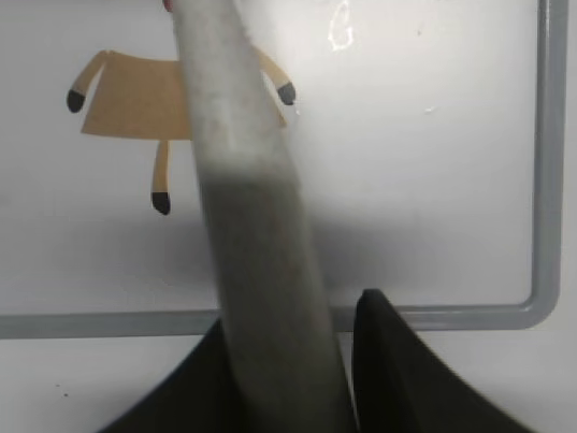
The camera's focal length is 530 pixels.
The knife handle at (274, 309) — depth in millimetres? A rough figure will do. Number only. Answer: 86
How much higher or lower than the tool line is the knife handle at (274, 309), as seen by the wrist camera in millimetres? A rough figure will do. Answer: up: 25
